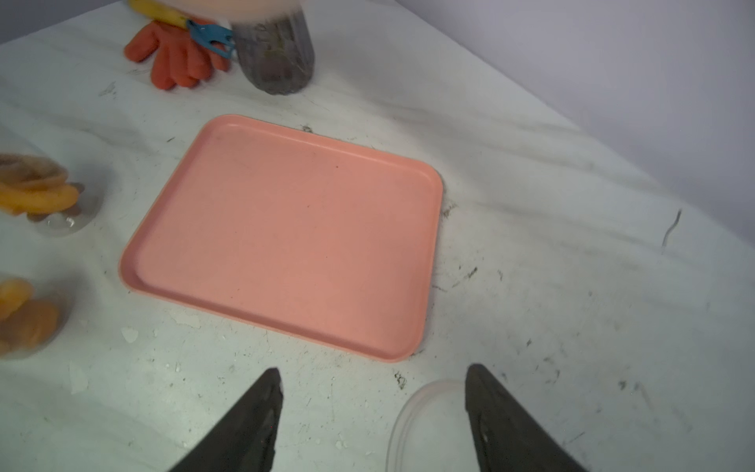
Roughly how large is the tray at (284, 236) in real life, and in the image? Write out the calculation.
Real size ~ 31.0 cm
Opposite edges: (160, 194), (431, 269)
Size in pixels = sqrt((431 - 160)**2 + (269 - 194)**2) = 281 px
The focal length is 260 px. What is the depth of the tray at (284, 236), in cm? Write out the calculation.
Distance = focal length * real size / size in pixels = 260 * 31.0 / 281 = 28.7 cm
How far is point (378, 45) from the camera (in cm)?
44.2
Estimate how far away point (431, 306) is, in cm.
28.0
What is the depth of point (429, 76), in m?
0.422
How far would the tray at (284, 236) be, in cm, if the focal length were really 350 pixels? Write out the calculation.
Distance = focal length * real size / size in pixels = 350 * 31.0 / 281 = 38.6 cm
